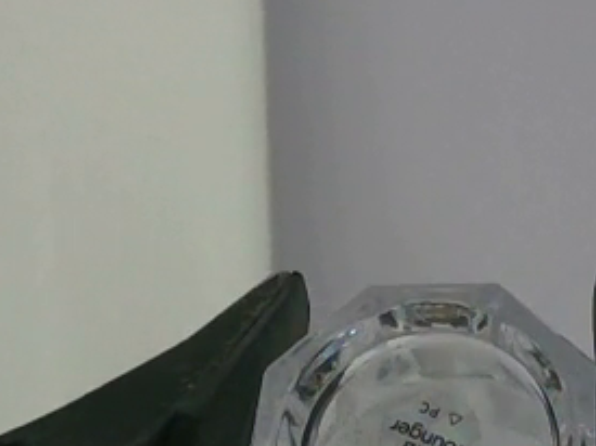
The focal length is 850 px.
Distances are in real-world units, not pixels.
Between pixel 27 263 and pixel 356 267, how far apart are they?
35.9cm

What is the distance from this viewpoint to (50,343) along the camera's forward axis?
16.97 inches

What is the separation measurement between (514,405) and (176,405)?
4.9 cm

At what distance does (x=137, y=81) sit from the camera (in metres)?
0.491

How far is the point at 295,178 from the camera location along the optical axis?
73.3cm

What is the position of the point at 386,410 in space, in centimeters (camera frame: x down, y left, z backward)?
(2.6, -1.3, -11.9)

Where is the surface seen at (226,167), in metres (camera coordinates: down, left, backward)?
(-0.039, 0.047, -0.600)

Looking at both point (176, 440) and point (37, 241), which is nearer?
point (176, 440)

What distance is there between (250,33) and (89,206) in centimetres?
22.8

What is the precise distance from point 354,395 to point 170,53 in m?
0.430

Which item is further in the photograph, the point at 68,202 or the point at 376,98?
the point at 376,98

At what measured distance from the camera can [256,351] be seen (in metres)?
0.114

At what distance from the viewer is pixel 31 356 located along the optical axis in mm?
418

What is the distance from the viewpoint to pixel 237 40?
60.9cm

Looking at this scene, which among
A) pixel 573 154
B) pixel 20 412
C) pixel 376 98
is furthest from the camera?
pixel 376 98

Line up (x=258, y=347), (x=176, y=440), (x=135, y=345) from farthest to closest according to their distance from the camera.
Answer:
(x=135, y=345) > (x=258, y=347) > (x=176, y=440)

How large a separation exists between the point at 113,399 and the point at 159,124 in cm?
43.0

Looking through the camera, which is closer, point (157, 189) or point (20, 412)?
point (20, 412)

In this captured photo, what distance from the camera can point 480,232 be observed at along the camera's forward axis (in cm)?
68.4

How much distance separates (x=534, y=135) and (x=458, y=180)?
0.072 metres

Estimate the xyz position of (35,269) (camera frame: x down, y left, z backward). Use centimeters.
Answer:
(2.1, 11.9, -41.9)

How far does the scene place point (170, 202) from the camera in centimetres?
52.8

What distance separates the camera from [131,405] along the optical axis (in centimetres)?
9.3
